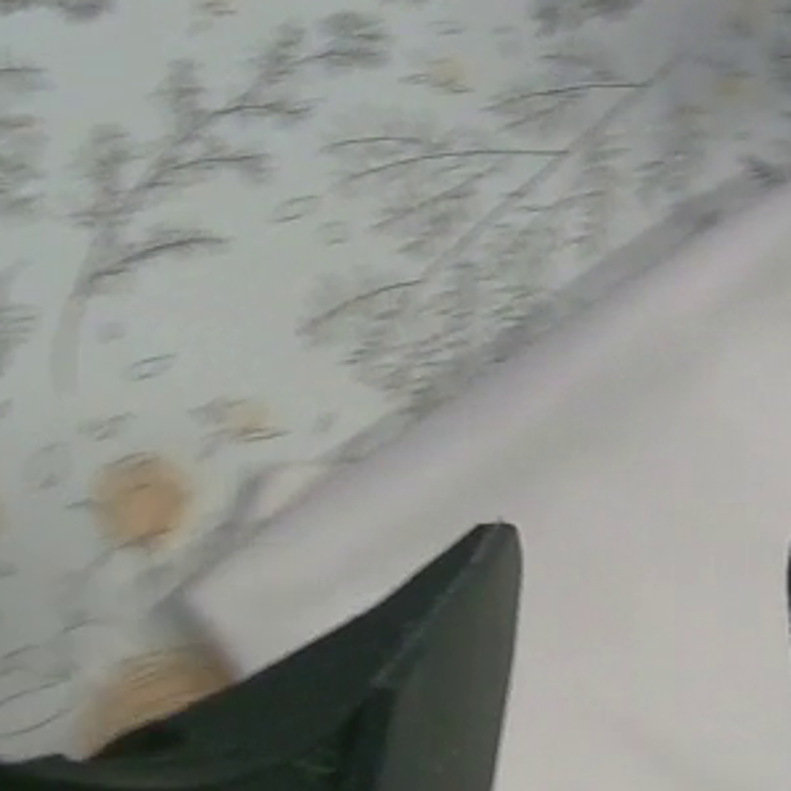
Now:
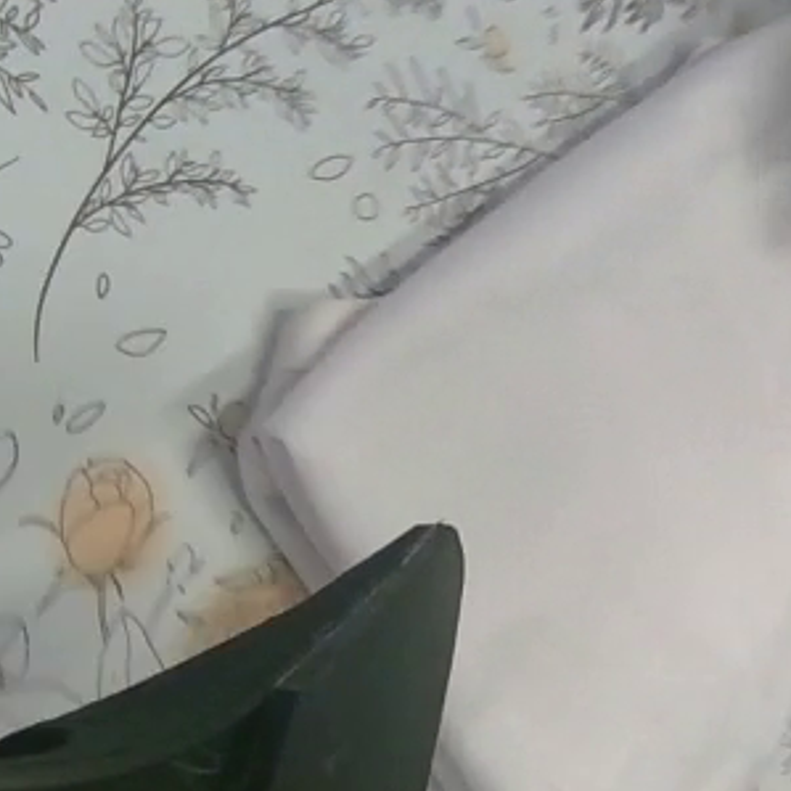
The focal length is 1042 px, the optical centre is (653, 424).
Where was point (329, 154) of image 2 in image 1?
[293, 198]
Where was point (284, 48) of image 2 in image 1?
[237, 128]
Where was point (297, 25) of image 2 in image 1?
[246, 107]
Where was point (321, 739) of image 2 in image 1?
on the gripper
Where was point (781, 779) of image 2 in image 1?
out of view
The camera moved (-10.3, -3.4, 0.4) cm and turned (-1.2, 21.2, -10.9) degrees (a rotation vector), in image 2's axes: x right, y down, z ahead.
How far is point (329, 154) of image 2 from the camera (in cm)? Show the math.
In image 1: (293, 198)
Lens distortion: small
Without the rotation = (293, 198) rotated by (1.2, -21.2, 10.9) degrees = (-160, -1)
Parallax in x = -160 - 329 = -489 px
Pixels from centre = -160 - 653 = -813 px
Depth = (focal length * move right - pixels from centre * move ahead) / parallax = (1042 * (-10.3) - (-813) * 0.4) / (-489) = (-10732.6 - (-325.2)) / (-489) = -10407.4 / (-489) = 21.3 cm
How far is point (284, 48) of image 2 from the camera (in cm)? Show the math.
In image 1: (237, 128)
Lens distortion: small
Without the rotation = (237, 128) rotated by (1.2, -21.2, 10.9) degrees = (-227, -110)
Parallax in x = -227 - 284 = -511 px
Pixels from centre = -227 - 653 = -880 px
Depth = (focal length * move right - pixels from centre * move ahead) / parallax = (1042 * (-10.3) - (-880) * 0.4) / (-511) = (-10732.6 - (-352)) / (-511) = -10380.6 / (-511) = 20.3 cm
